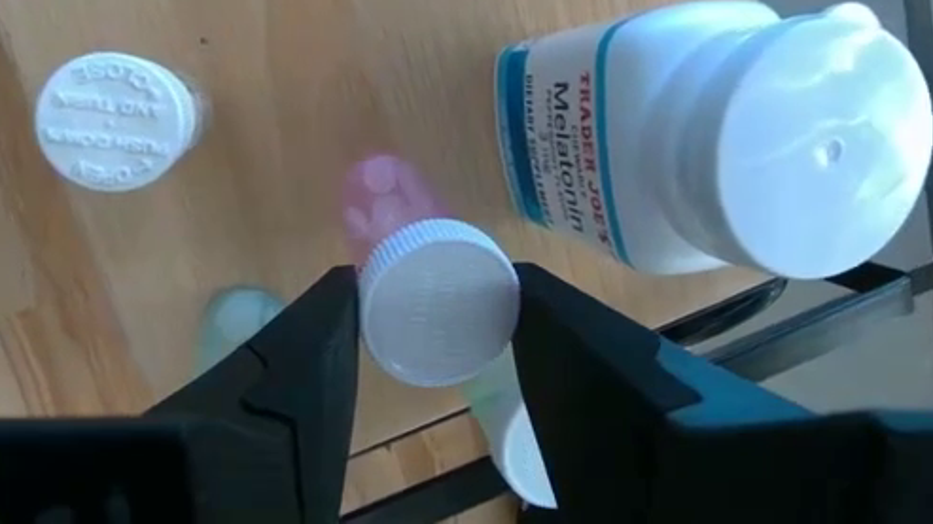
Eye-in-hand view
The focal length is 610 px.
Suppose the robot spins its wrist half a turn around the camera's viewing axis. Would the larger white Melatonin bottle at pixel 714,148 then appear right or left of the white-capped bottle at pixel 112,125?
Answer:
left
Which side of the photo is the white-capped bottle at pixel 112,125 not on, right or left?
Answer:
right
